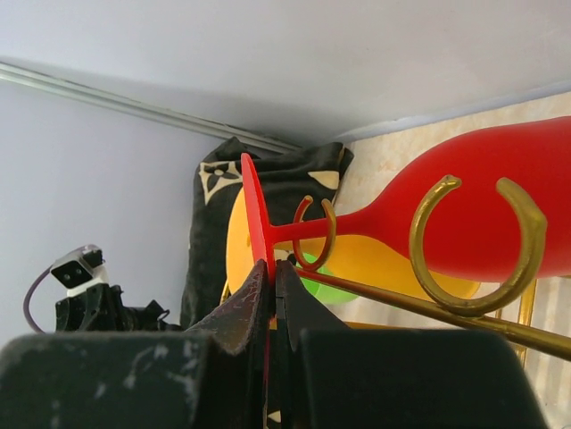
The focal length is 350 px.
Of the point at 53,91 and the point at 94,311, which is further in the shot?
the point at 53,91

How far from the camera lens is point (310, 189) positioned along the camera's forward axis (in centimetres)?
75.3

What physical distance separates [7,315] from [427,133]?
3.103ft

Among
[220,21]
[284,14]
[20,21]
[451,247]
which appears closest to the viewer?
[451,247]

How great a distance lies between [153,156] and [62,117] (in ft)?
0.689

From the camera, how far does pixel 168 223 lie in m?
0.892

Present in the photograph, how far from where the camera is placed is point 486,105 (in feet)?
1.536

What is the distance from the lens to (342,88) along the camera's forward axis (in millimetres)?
549

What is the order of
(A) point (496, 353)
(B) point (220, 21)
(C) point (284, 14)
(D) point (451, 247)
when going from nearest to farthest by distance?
(A) point (496, 353) → (D) point (451, 247) → (C) point (284, 14) → (B) point (220, 21)

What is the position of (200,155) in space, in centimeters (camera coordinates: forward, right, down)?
(90.8, -22.1, -16.0)

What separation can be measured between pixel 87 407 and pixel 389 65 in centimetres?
49.6

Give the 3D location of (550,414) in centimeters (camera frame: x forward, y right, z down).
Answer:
(33.9, 25.9, 19.2)

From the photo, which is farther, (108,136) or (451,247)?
(108,136)

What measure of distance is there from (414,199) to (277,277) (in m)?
0.063

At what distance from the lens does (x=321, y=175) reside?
2.455 ft

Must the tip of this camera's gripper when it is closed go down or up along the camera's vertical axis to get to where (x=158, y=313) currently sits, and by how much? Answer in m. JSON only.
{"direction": "down", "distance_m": 0.135}

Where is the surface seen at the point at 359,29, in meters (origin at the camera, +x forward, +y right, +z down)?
(0.385, 0.083, -0.208)

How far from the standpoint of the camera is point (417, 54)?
16.21 inches

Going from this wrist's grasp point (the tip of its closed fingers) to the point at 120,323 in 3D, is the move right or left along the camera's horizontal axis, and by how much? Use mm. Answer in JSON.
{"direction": "left", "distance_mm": 216}

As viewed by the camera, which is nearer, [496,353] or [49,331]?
[496,353]

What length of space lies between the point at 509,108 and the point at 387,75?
15.9cm

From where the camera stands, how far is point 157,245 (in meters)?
0.885

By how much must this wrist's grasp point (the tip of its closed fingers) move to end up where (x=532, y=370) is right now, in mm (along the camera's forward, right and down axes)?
(210, 261, 139)

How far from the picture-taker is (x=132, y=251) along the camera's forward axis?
86.3 centimetres

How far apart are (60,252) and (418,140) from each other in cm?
80.5

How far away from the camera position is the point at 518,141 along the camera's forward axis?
0.433 ft

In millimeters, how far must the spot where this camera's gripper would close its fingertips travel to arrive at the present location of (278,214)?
589
